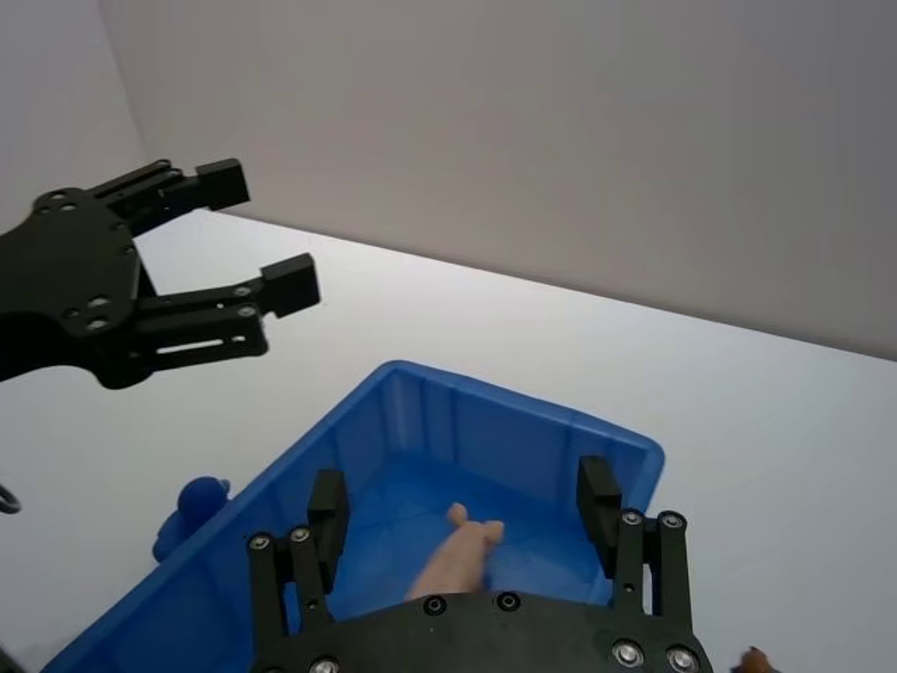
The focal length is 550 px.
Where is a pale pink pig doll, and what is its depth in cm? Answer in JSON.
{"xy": [456, 567], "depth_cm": 25.7}
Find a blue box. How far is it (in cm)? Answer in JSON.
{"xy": [425, 438], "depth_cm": 37.4}
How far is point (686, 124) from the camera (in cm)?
45.3
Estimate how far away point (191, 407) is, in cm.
44.5
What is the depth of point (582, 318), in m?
0.524
